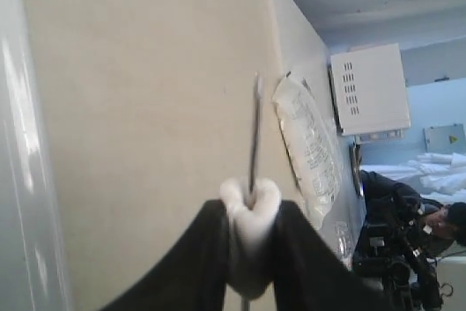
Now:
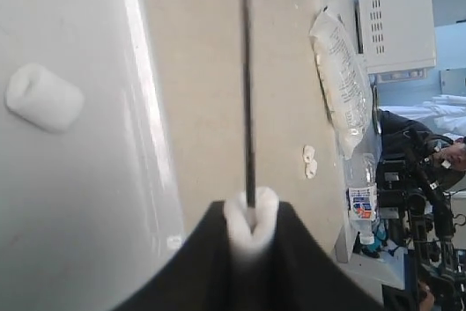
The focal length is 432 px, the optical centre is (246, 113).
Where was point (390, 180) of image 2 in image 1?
[376, 245]
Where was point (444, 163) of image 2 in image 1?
[425, 228]
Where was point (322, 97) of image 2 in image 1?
[289, 164]
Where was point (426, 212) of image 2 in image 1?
[411, 282]
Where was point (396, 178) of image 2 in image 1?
[382, 243]
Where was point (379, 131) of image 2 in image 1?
[361, 194]
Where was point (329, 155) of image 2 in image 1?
hidden
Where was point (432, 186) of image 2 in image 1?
[416, 253]
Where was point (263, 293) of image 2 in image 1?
on the gripper
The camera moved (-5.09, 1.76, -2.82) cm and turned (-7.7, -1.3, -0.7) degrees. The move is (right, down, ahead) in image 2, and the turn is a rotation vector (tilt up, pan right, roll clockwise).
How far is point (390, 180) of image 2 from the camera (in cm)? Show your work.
Same point in image 1: (376, 245)
Lens distortion: small
Corrected for the turn = (376, 245) rotated by (7.7, 1.3, 0.7) degrees = (381, 186)
Shift in x = 381 - 390 = -9 px, too small to triangulate
Depth ≈ 188.6 cm
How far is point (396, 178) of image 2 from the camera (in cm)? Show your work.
Same point in image 1: (382, 243)
Lens distortion: small
Corrected for the turn = (382, 243) rotated by (7.7, 1.3, 0.7) degrees = (387, 184)
Shift in x = 387 - 396 = -9 px, too small to triangulate
Depth ≈ 184.8 cm
